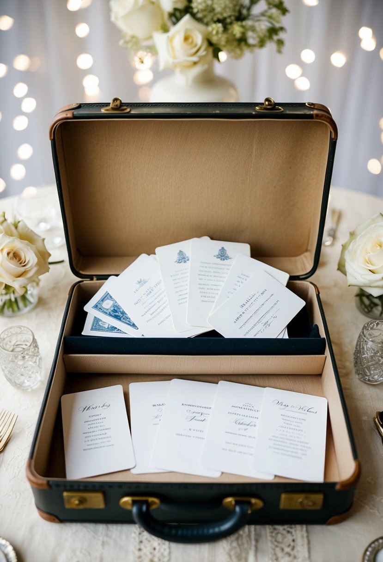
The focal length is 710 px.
1. What does the wedding invitation card seen at (291, 435) measure across, in inches?
3.4 in
2. Okay, and how long is the white card seen at (185, 428), in inches?
4.6 in
3. Guess the length of the open suitcase lid. Use inches.
16.0 in
4. The brass hardware seen at (301, 501) — real length, in inches?
1.9 in
